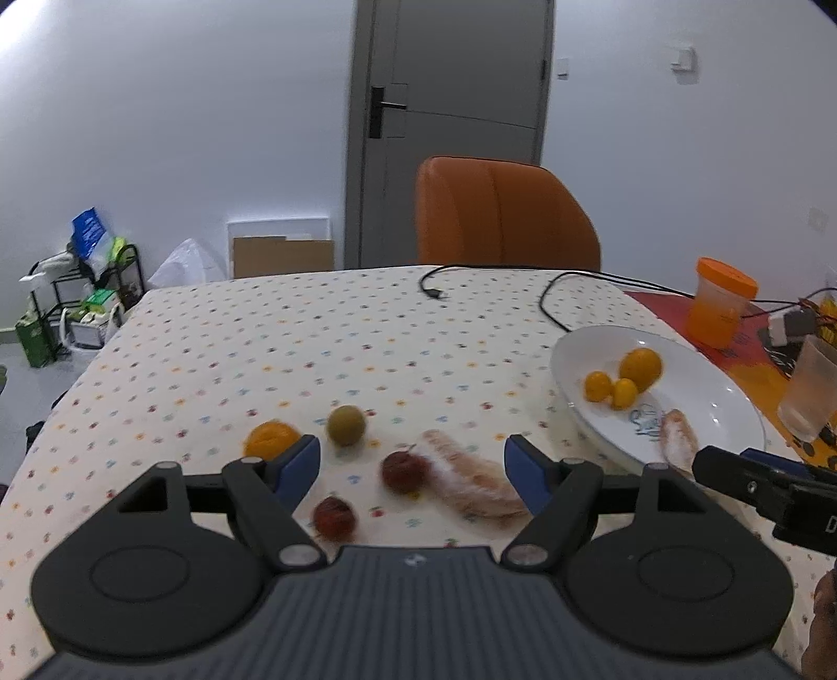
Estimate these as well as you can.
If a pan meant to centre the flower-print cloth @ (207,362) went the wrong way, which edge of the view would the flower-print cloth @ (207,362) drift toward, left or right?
left
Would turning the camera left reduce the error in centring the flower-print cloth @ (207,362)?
yes
